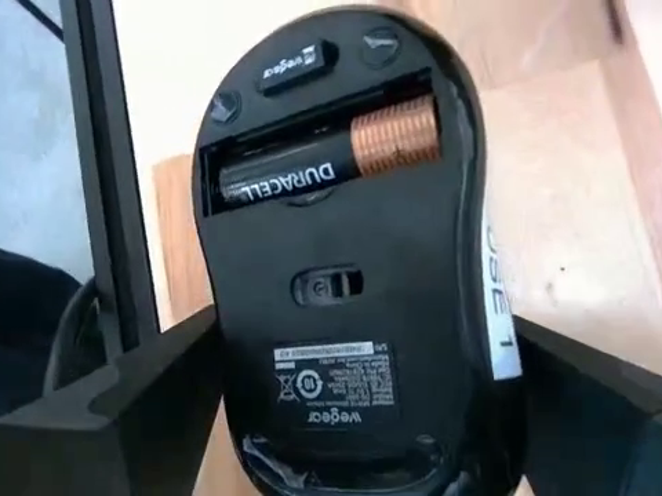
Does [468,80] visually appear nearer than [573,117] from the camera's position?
Yes

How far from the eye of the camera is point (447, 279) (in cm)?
7.2

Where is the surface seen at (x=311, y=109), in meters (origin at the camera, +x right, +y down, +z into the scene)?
(-0.004, -0.025, 0.081)

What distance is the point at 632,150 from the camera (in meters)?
0.11

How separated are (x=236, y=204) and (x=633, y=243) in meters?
0.09

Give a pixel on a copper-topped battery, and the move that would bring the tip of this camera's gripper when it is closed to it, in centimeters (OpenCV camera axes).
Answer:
[324,159], offset (-0.7, -3.4, -3.0)

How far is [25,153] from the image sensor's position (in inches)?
41.21

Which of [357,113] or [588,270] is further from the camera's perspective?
[588,270]

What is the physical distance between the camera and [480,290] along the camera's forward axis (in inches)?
2.86

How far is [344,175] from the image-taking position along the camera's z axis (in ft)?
0.26

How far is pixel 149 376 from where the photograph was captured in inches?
2.61

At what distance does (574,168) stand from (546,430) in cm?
6.2

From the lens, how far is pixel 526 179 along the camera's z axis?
4.37 inches

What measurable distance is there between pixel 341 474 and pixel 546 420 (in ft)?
0.12

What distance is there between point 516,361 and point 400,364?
21 mm

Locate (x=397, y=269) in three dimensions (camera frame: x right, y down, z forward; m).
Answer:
(0.011, 0.004, 0.075)

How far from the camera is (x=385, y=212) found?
0.249 ft

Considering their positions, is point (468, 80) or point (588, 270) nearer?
point (468, 80)
